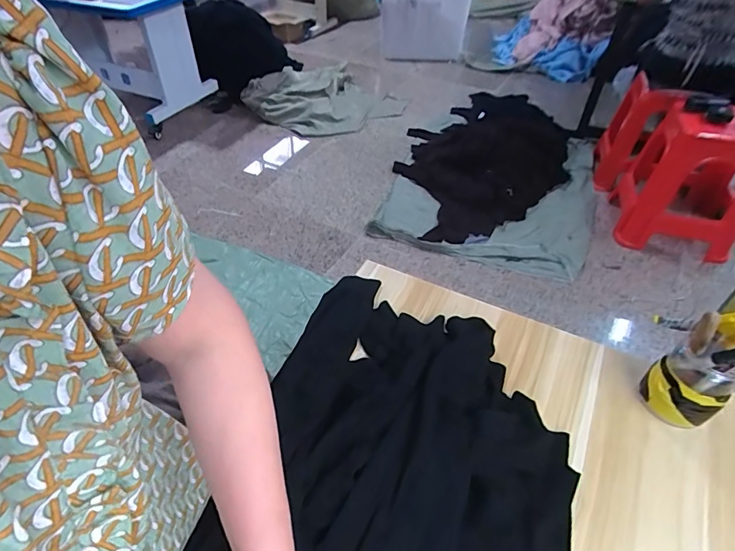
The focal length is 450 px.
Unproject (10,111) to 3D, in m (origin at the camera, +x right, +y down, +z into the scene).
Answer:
(-0.139, -0.064, 0.165)

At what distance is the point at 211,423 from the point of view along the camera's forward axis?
31.6cm

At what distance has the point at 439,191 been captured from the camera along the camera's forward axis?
2.31m

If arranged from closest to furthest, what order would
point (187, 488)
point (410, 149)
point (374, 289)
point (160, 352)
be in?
1. point (160, 352)
2. point (187, 488)
3. point (374, 289)
4. point (410, 149)

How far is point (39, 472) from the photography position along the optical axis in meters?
0.20

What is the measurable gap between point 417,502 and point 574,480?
229 millimetres

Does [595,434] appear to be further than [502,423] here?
Yes

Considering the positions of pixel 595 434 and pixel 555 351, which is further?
pixel 555 351

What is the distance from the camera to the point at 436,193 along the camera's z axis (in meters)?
2.30

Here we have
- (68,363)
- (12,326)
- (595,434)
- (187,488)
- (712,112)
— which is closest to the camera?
(12,326)

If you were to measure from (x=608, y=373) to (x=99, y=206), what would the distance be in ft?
2.30

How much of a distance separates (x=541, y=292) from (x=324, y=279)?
873 mm

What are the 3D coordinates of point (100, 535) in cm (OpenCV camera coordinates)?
(-15.3, 14.9, 24.6)

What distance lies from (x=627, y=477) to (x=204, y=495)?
0.51 metres

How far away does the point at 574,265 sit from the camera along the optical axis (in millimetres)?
1935

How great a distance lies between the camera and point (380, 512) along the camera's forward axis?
437mm

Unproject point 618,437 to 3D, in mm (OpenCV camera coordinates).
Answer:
(329, 214, 617)

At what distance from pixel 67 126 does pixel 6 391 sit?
11.0cm

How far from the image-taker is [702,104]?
184.9 centimetres

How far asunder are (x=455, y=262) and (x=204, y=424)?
168.1 centimetres

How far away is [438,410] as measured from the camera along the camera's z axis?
51.8 cm

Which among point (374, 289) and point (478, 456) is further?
point (374, 289)

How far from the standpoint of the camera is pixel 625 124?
2.36 metres
